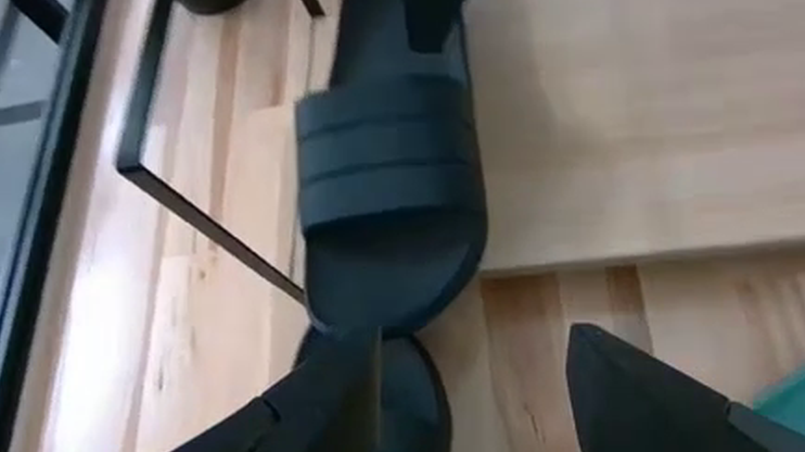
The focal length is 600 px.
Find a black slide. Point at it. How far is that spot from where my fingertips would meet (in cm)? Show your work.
Where the fingertips would meet: pixel (487, 354), depth ≈ 11.0 cm
Black slide: pixel (392, 180), depth ≈ 28.6 cm
Forward = object depth − fingertip depth = 28.6 − 11.0 = 17.6 cm
Right of the fingertips ≈ -2.9 cm
Down from the fingertips ≈ -5.2 cm
Straight-line distance = √(forward² + right² + down²) = √(17.6² + (-2.9)² + (-5.2)²) = 18.6 cm
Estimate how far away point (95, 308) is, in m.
0.424
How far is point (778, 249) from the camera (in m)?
0.292
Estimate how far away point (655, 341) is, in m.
0.322
